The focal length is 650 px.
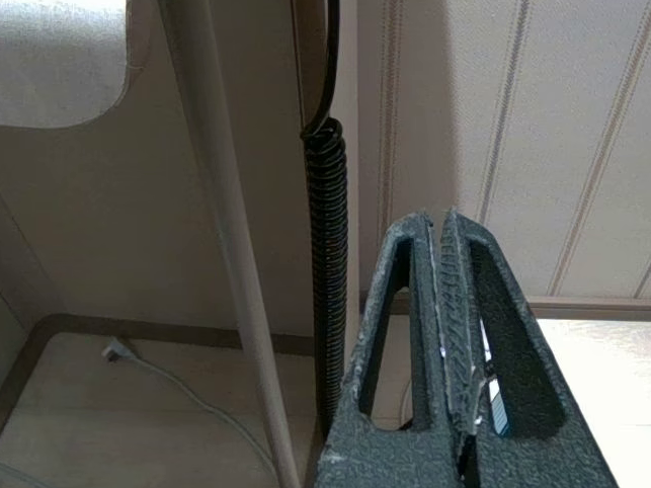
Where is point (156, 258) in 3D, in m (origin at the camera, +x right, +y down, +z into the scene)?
(-0.206, 0.019, 0.827)

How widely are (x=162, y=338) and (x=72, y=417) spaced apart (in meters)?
0.152

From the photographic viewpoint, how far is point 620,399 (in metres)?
0.840

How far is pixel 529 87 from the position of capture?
0.625 metres

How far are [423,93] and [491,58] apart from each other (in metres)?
0.074

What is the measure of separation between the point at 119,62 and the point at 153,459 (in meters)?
0.755

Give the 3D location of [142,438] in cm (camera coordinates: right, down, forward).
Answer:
(-23.2, 25.0, 85.2)

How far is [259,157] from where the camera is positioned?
673mm

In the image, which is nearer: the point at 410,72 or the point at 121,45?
the point at 121,45

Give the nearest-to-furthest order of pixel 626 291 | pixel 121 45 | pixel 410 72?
pixel 121 45
pixel 410 72
pixel 626 291

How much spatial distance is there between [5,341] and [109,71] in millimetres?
832

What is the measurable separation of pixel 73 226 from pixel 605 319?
724mm

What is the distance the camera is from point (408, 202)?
2.506 feet

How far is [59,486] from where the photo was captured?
82.0cm

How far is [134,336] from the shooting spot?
37.46 inches

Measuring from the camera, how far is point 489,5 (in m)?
0.565

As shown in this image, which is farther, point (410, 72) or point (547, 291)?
point (547, 291)

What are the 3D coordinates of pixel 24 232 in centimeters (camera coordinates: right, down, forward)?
(-35.9, -1.3, 81.7)

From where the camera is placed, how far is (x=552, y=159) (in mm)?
692

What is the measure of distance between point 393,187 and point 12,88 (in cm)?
59.6

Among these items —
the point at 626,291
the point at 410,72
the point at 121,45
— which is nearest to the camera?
the point at 121,45

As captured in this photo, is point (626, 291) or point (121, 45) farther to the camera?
point (626, 291)

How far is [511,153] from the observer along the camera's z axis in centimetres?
69.3
